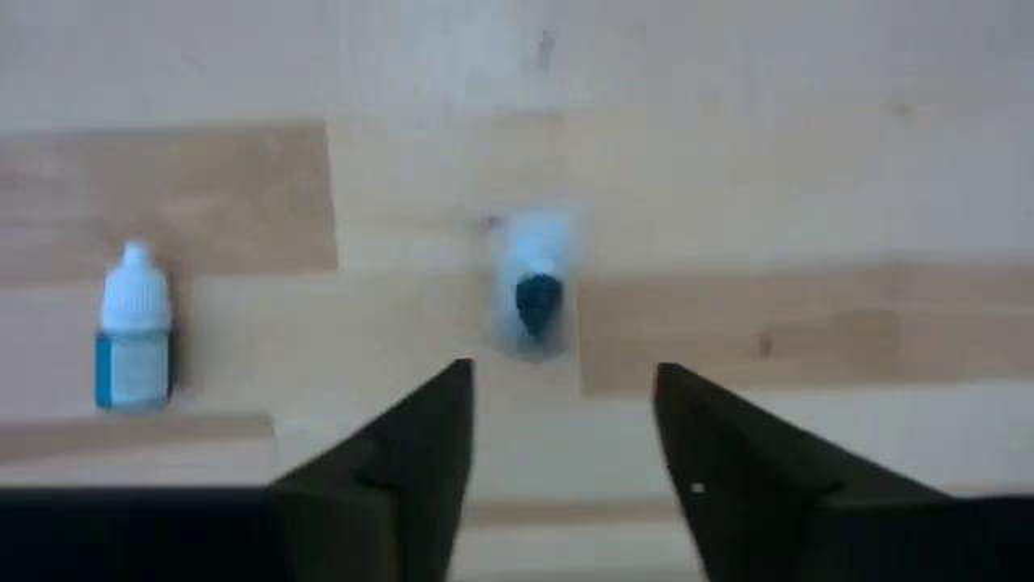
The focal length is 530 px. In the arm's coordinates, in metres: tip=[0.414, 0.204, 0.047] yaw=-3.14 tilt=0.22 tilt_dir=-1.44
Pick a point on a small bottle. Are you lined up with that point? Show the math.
Small bottle: at (134, 379)
Spot straight below the gripper: (557, 326)
Gap right in the image: about -0.123 m
Gap up in the image: about -0.012 m
Image right, in the arm's axes = (cos(yaw), sin(yaw)) = (cos(-3.14), sin(-3.14)) = (-1.000, -0.002)
Image up, in the arm's axes = (-sin(yaw), cos(yaw)) = (0.002, -1.000)
Move = gap right * image right + gap up * image up = -0.123 * (-1.000, -0.002) + (-0.012) * (0.002, -1.000) = (0.123, 0.012) m
New position = tip + move = (0.414, 0.204) + (0.123, 0.012) = (0.537, 0.216) m
Distance to move = sqrt(0.123^2 + 0.012^2) = 0.124 m
Lined up (within 0.02 m)? 0.124 >= 0.02, so no
